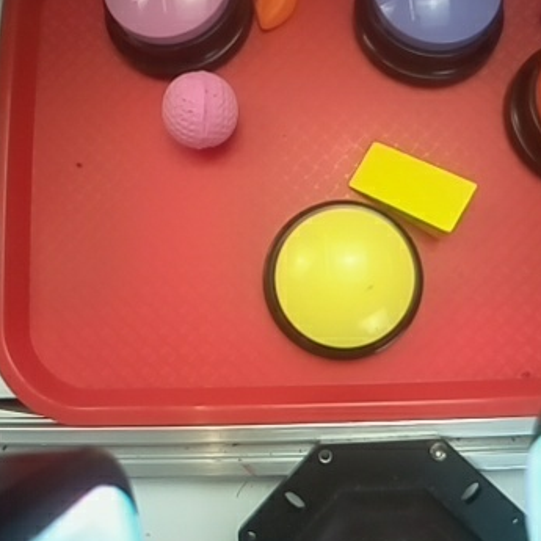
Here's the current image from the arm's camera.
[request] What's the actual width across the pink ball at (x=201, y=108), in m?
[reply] Just about 0.040 m.
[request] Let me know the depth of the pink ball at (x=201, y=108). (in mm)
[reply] Its depth is about 270 mm.
